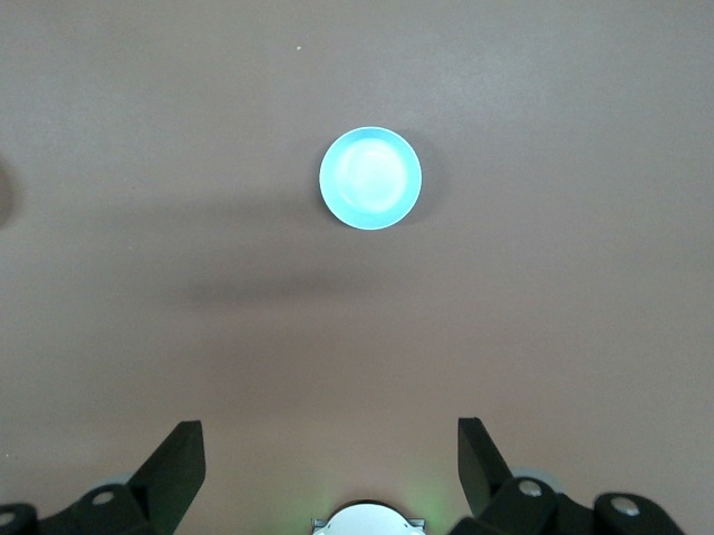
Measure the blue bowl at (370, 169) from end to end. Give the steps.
Physical span: about 12.2 cm
Edges: (370, 127), (370, 229)
Span in pixels = 229 - 127 = 102 px
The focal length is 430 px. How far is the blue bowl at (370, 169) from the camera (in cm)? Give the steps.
Depth = focal length * physical span / span in pixels = 430 * 12.2 / 102 = 51.4 cm
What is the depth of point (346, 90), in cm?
51.9
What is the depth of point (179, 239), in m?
0.585
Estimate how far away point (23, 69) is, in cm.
53.0
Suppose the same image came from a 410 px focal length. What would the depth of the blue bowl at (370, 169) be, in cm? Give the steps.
Depth = focal length * physical span / span in pixels = 410 * 12.2 / 102 = 49.0 cm
